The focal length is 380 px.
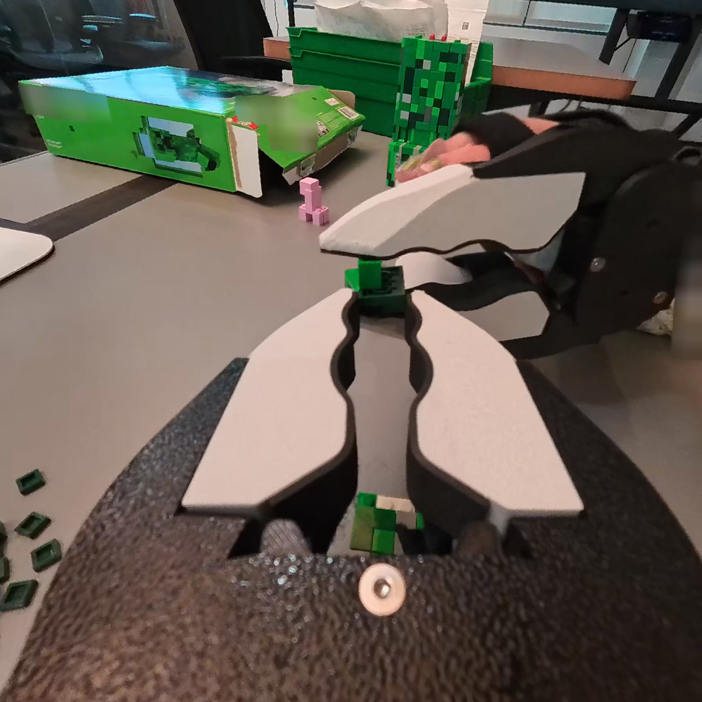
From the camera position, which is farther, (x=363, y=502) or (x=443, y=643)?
(x=363, y=502)

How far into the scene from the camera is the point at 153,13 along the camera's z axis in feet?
10.175

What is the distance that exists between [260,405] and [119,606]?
38 millimetres

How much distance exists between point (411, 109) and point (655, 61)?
11.914 feet

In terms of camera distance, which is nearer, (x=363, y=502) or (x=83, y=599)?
(x=83, y=599)

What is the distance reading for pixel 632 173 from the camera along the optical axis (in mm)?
122

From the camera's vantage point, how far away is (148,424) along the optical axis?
20.3 cm

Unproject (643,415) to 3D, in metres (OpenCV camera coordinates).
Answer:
(0.167, 0.036, 0.208)

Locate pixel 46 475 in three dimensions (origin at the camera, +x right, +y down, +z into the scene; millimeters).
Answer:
(-132, 53, 184)

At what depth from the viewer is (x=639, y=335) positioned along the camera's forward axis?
0.258 meters

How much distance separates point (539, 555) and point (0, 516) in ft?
0.674

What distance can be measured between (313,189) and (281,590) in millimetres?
347

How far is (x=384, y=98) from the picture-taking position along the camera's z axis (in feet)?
1.859

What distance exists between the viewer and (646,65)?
257.7 centimetres

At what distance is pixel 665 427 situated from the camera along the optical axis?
203 millimetres

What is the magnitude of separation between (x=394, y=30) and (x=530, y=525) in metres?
0.643

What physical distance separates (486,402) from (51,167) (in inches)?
22.24

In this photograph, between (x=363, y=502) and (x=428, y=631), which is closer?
(x=428, y=631)

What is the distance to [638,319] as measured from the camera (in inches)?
6.34

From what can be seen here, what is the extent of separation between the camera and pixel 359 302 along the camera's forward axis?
0.127 m

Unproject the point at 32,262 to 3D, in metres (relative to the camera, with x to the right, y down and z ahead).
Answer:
(-0.235, -0.068, 0.301)
